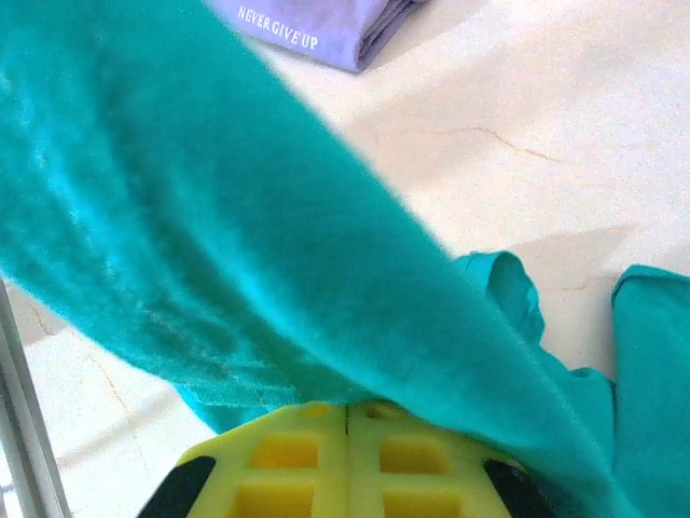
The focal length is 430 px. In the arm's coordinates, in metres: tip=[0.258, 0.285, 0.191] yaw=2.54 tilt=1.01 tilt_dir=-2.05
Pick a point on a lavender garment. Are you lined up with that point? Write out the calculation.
Lavender garment: at (343, 32)
Going straight down, the gripper lands at: (404, 471)
Error right in the image ≈ -0.030 m
Error up in the image ≈ 0.375 m
Image right, in the arm's axes = (cos(yaw), sin(yaw)) = (cos(2.54), sin(2.54)) = (-0.824, 0.566)
Image up, in the arm's axes = (-sin(yaw), cos(yaw)) = (-0.566, -0.824)
Move = error right × image right + error up × image up = -0.030 × (-0.824, 0.566) + 0.375 × (-0.566, -0.824) = (-0.188, -0.326) m
Goal = tip + move = (0.258, 0.285) + (-0.188, -0.326) = (0.070, -0.041) m
Length of the move = √((-0.188)² + (-0.326)²) = 0.376 m
Lined up (within 0.02 m)? 0.376 ≥ 0.02, so no
